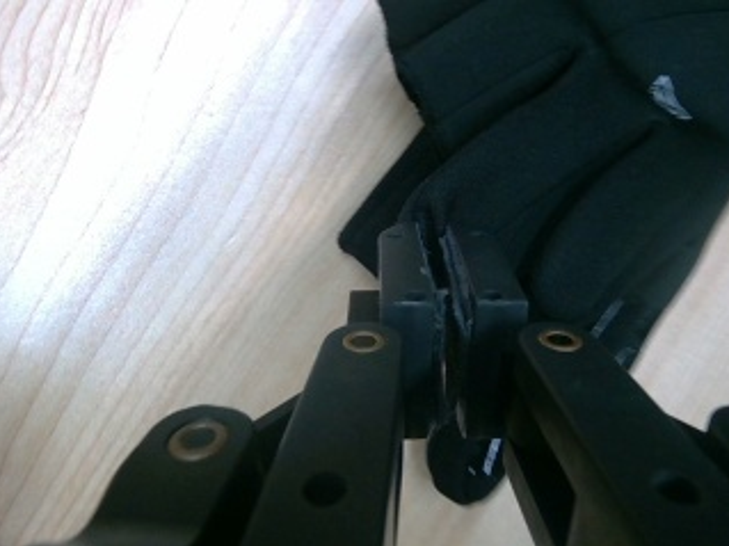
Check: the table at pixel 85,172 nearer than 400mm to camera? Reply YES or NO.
YES
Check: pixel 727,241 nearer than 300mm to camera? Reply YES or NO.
YES
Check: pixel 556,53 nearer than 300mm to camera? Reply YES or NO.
YES
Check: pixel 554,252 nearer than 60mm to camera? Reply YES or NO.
NO
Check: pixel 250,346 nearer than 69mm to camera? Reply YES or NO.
NO
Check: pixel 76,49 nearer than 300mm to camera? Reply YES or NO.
YES
